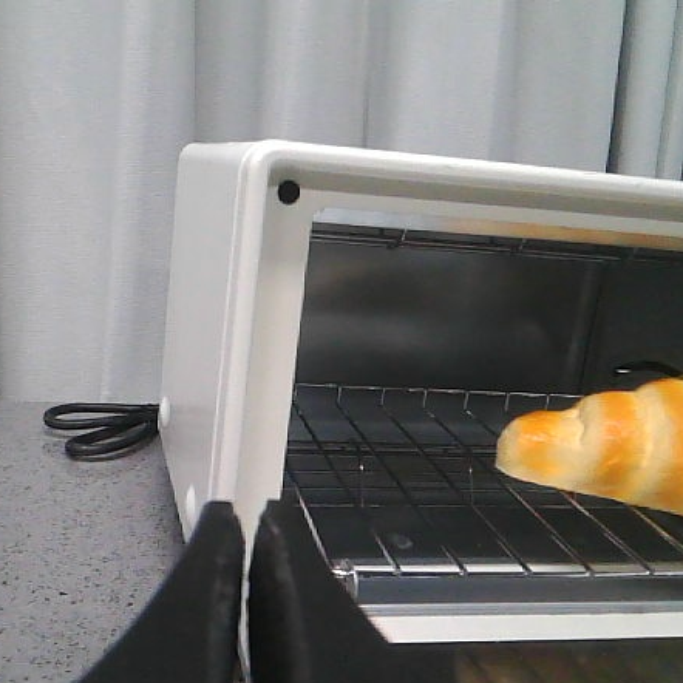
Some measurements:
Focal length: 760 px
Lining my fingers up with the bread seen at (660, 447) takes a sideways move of 15.8 cm to the right.
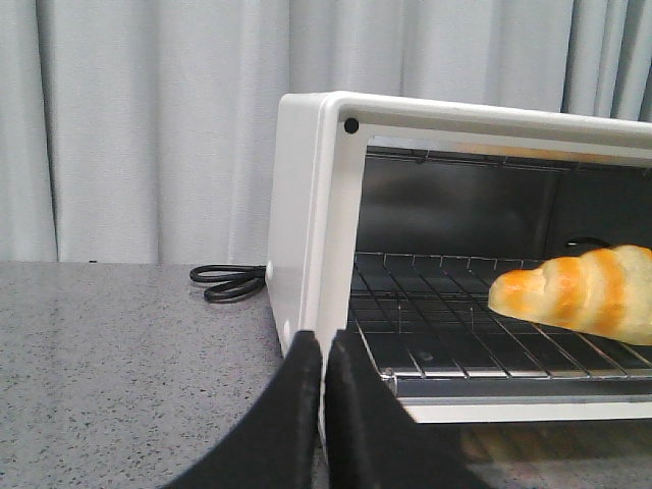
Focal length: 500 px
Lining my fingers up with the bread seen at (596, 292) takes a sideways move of 15.8 cm to the right.
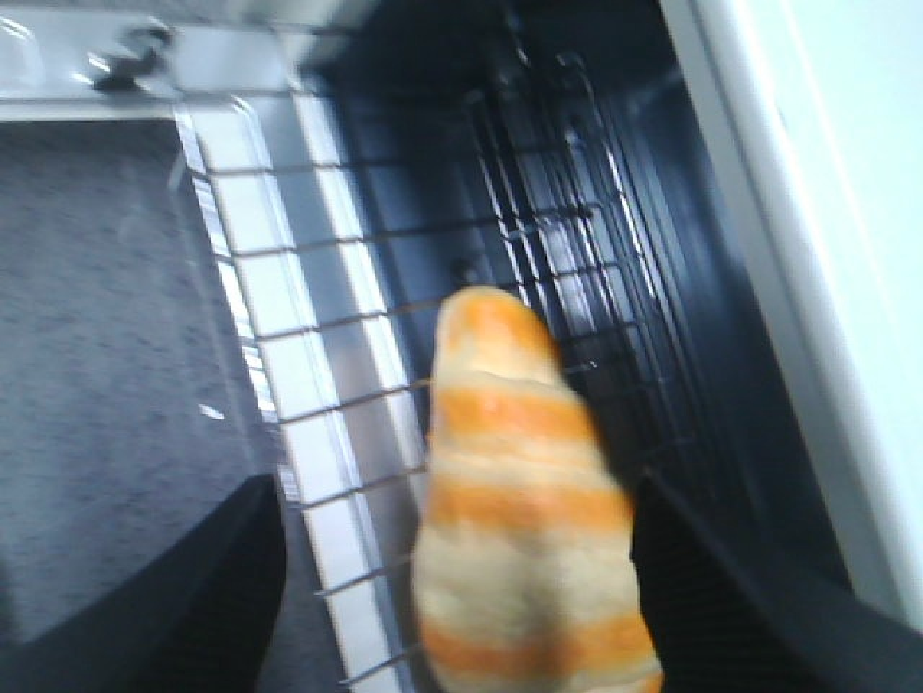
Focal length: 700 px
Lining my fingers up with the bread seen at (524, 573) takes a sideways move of 1.4 cm to the right.
